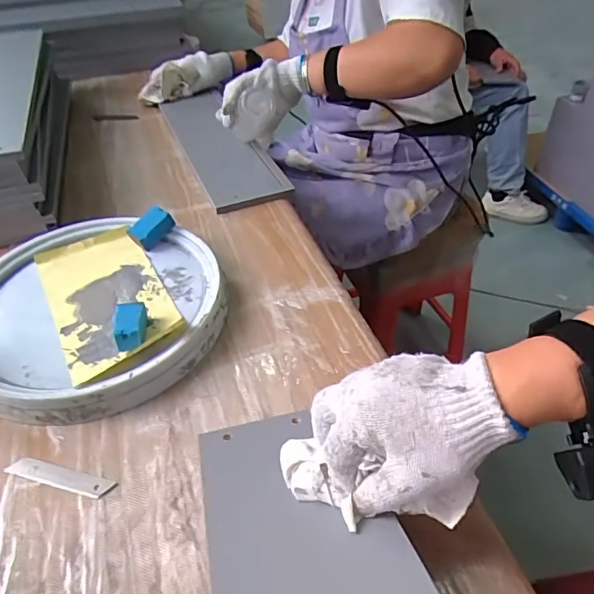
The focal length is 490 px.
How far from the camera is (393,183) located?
907 mm

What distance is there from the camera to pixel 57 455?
458mm

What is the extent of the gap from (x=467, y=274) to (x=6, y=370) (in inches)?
41.63

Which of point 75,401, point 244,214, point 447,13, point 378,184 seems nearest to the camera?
point 75,401

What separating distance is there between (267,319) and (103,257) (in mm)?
238

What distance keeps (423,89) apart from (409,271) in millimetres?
526

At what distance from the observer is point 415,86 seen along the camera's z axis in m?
0.677

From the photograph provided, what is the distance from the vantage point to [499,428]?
28.5 cm

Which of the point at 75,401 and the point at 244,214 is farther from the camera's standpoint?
the point at 244,214

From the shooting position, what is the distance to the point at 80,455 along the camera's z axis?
457mm

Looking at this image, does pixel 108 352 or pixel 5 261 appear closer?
pixel 108 352

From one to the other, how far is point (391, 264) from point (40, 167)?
0.706 meters

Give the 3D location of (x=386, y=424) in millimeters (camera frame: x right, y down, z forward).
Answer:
(55, 79, 302)

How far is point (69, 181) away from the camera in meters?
0.826

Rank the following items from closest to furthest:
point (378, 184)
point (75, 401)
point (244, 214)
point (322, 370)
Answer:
point (75, 401) < point (322, 370) < point (244, 214) < point (378, 184)

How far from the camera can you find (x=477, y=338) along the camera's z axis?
72.08 inches

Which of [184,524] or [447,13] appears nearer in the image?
[184,524]

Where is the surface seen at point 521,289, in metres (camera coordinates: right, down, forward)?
(0.837, -0.027, 1.833)

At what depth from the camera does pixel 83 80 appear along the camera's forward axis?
119.6 centimetres

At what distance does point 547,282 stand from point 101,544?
186.5 cm

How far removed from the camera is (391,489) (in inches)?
12.18

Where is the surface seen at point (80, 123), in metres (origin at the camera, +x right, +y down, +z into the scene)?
(-0.439, -0.353, 0.997)

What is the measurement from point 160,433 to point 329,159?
660 millimetres
